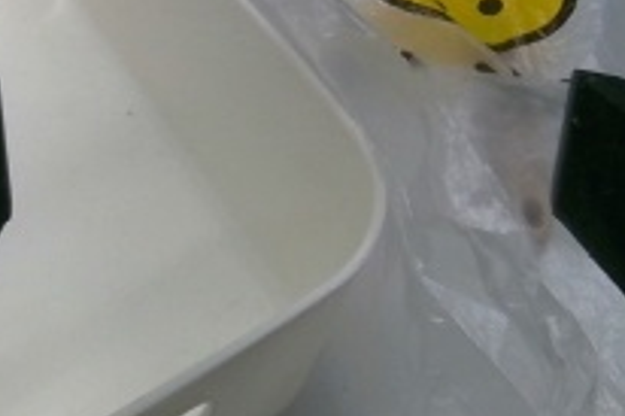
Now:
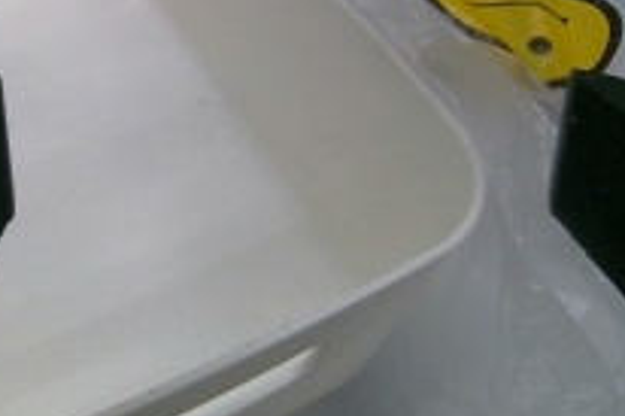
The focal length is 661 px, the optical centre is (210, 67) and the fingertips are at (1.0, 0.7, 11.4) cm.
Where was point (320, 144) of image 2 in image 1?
[240, 153]
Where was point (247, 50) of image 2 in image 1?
[165, 57]
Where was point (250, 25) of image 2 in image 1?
[164, 31]
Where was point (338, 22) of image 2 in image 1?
[237, 25]
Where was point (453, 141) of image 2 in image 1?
[356, 151]
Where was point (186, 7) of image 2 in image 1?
[109, 14]
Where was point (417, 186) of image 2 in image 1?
[329, 198]
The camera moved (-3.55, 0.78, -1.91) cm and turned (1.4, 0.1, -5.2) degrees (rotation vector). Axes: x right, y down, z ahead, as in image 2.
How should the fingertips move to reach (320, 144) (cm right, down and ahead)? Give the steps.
Same point in image 1: (240, 153)
Lens distortion: small
Without the rotation = (240, 153) rotated by (-1.4, -0.1, 5.2) degrees = (230, 172)
Parallax in x = 230 - 320 = -90 px
Pixels from centre = 230 - 210 = 20 px
Depth = (focal length * move right - pixels from centre * move ahead) / parallax = (661 * (-3.55) - 20 * (-1.91)) / (-90) = (-2346.55 - (-38.2)) / (-90) = -2308.35 / (-90) = 25.6 cm
Right of the camera = (x - centre x) * depth / focal length = (320 - 210) * 25.6 / 661 = 4.3 cm
Down from the camera = (y - centre y) * depth / focal length = (144 - 67) * 25.6 / 661 = 3.0 cm
Offset = (right, down, depth) - fingertips = (4.3, 3.0, 25.6) - (1.0, 0.7, 11.4) = (3.3, 2.3, 14.2) cm
Between the fingers? no
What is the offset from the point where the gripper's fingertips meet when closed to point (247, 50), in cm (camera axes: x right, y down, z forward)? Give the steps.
Same point in image 1: (165, 57)
Lens distortion: small
Without the rotation = (165, 57) rotated by (-1.4, -0.1, 5.2) degrees = (164, 69)
Parallax in x = 164 - 247 = -83 px
Pixels from centre = 164 - 210 = -46 px
Depth = (focal length * move right - pixels from centre * move ahead) / parallax = (661 * (-3.55) - (-46) * (-1.91)) / (-83) = (-2346.55 - 87.86) / (-83) = -2434.41 / (-83) = 29.3 cm
Right of the camera = (x - centre x) * depth / focal length = (247 - 210) * 29.3 / 661 = 1.6 cm
Down from the camera = (y - centre y) * depth / focal length = (50 - 67) * 29.3 / 661 = -0.8 cm
Offset = (right, down, depth) - fingertips = (1.6, -0.8, 29.3) - (1.0, 0.7, 11.4) = (0.6, -1.5, 17.9) cm
Between the fingers? no
